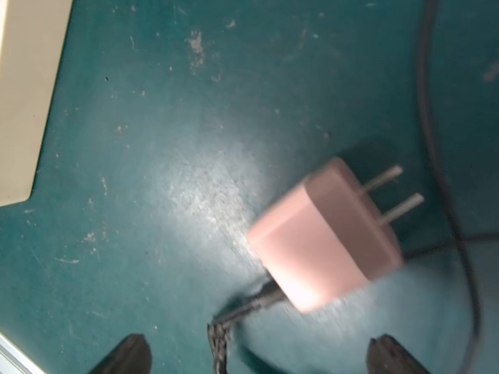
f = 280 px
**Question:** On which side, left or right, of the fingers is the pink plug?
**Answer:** right

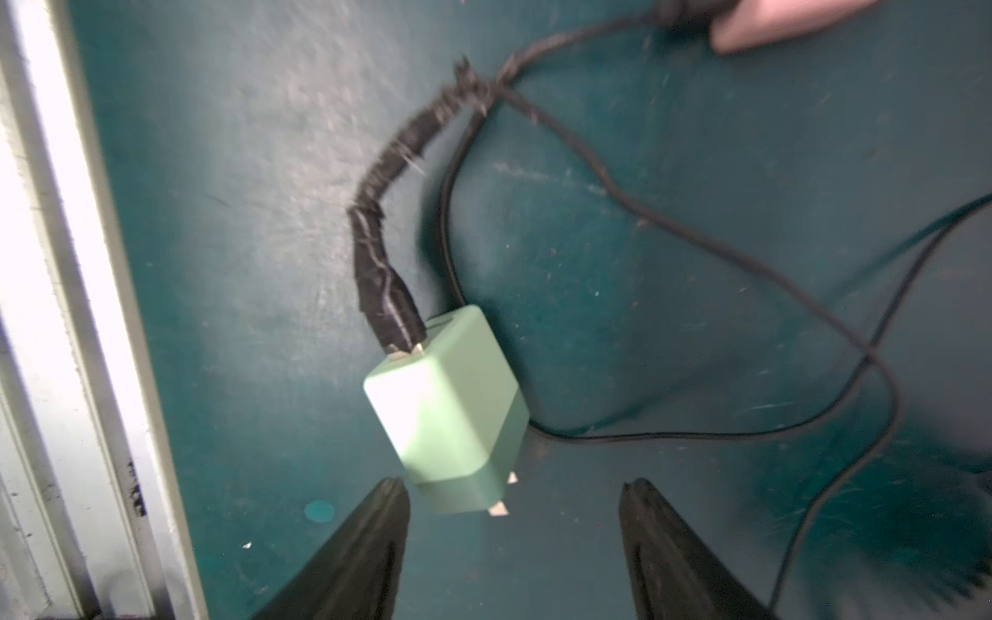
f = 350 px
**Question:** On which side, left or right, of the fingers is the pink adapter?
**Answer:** right

